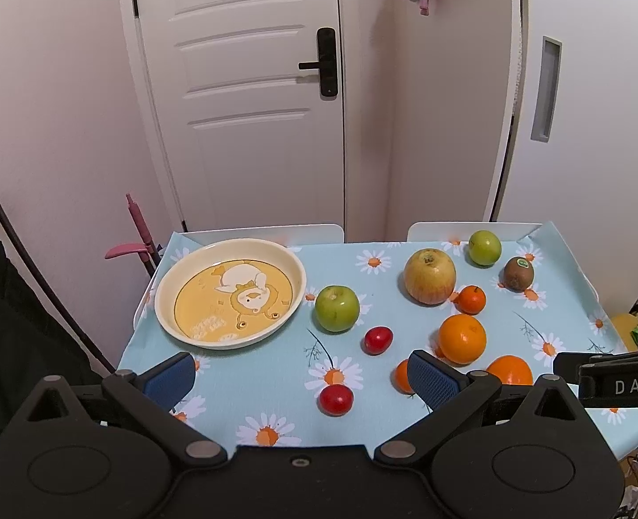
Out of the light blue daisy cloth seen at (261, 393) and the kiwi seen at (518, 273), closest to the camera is the light blue daisy cloth.
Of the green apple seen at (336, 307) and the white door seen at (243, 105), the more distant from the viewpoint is the white door.
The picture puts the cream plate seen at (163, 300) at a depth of 41 centimetres.
